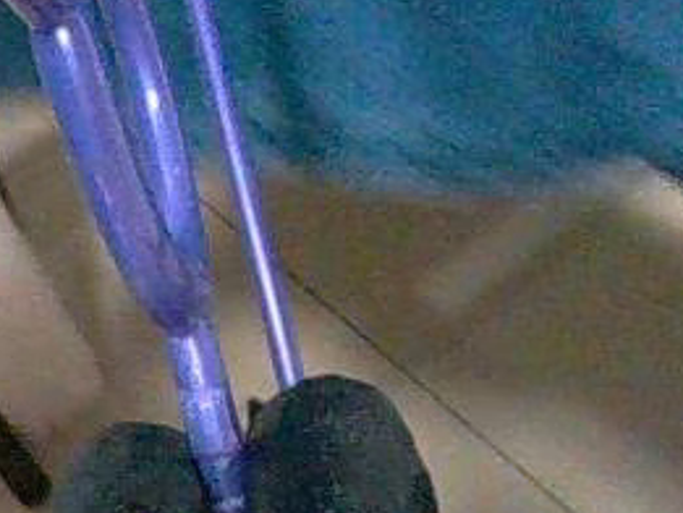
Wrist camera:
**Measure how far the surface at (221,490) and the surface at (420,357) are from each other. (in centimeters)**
Approximately 85cm

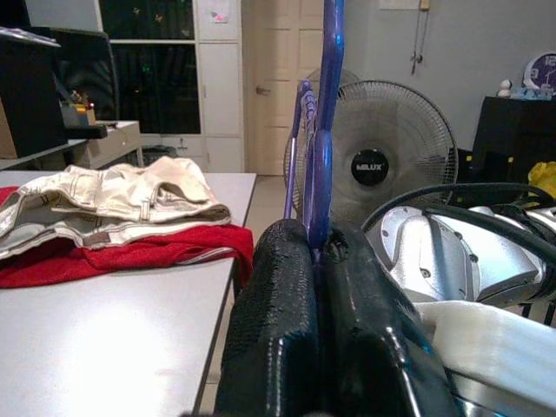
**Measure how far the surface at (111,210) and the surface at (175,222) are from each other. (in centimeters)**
Approximately 10cm

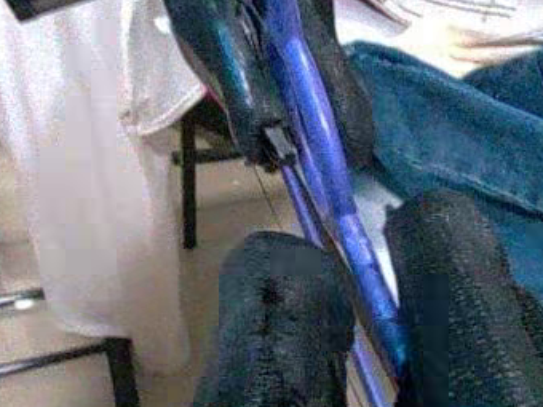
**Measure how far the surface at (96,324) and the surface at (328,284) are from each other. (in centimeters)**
Approximately 99cm

